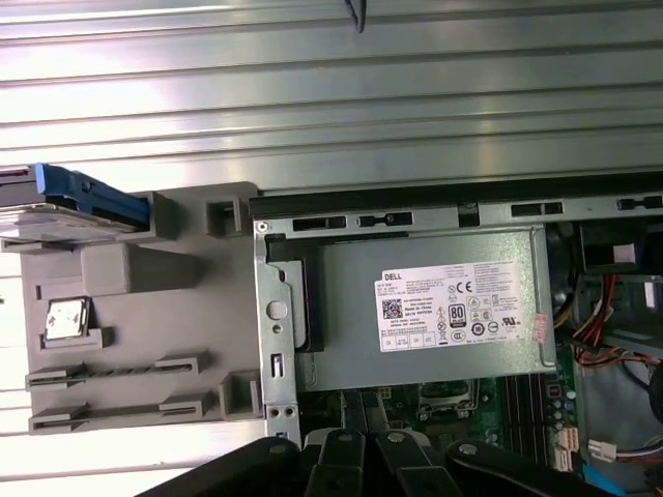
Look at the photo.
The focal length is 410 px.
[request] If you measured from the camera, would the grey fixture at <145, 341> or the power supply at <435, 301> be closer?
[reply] The power supply
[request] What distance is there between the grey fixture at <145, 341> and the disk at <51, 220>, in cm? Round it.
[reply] 15 centimeters
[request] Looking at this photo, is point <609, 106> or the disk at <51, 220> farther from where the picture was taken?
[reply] Point <609, 106>
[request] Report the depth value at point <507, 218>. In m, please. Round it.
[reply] 0.21 meters
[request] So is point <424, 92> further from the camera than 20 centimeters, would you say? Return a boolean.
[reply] True
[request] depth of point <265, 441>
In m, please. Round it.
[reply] 0.11 meters
